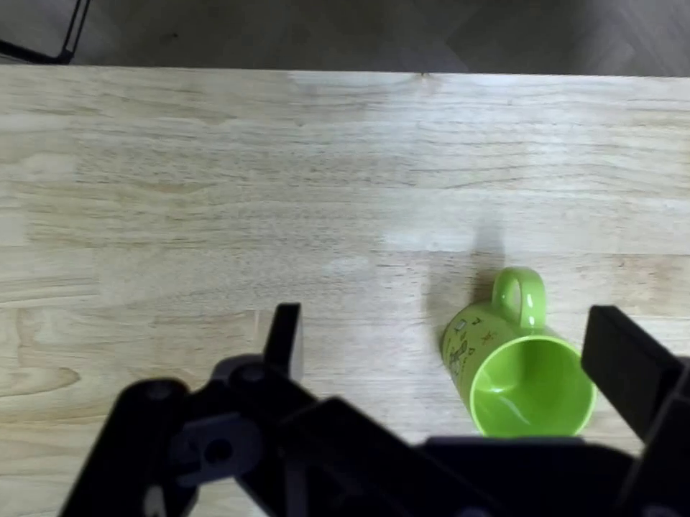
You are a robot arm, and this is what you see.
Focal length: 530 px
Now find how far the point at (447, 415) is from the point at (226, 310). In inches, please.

Roughly 8.2 in.

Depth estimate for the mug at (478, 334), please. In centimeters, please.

Roughly 37.7 cm.

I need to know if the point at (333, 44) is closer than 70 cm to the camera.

No.

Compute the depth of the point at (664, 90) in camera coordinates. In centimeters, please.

Roughly 40.6 cm.

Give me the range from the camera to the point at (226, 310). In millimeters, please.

Roughly 433 mm.

